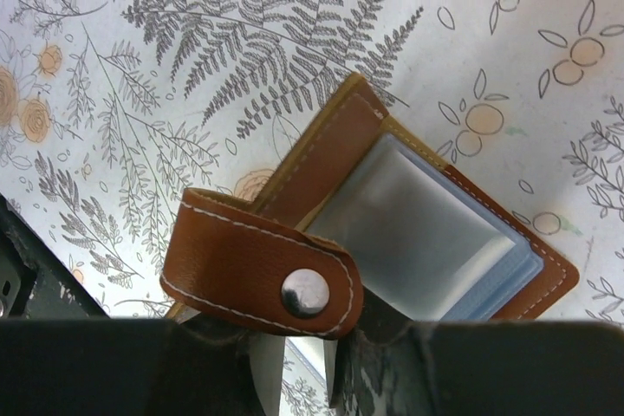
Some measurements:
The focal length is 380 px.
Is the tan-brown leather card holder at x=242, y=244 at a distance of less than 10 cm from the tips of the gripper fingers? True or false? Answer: true
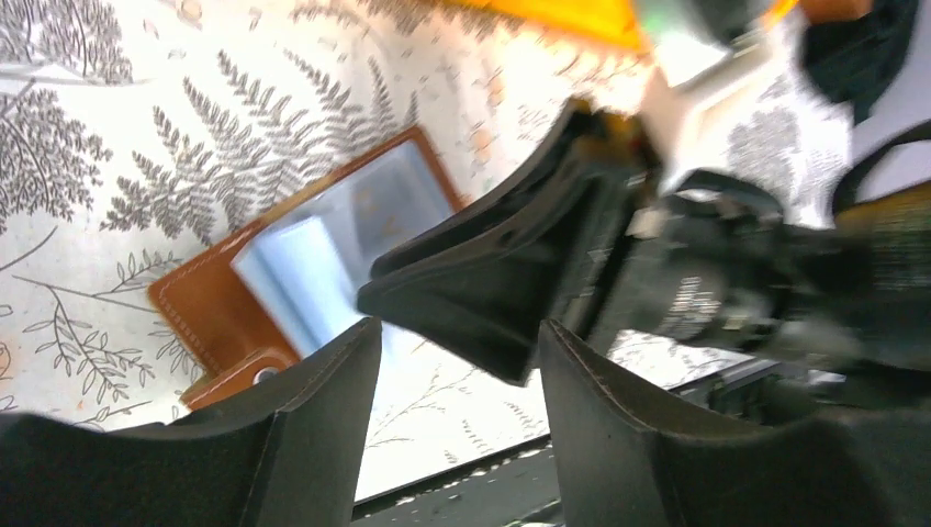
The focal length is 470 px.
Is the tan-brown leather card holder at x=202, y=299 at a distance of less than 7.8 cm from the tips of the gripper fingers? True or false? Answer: false
